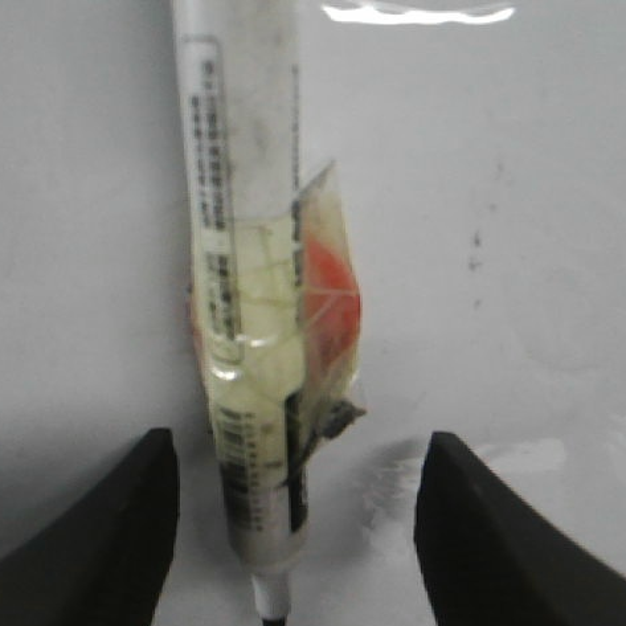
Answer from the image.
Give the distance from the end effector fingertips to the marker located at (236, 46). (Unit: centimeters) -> Roughly 7.3 centimeters.
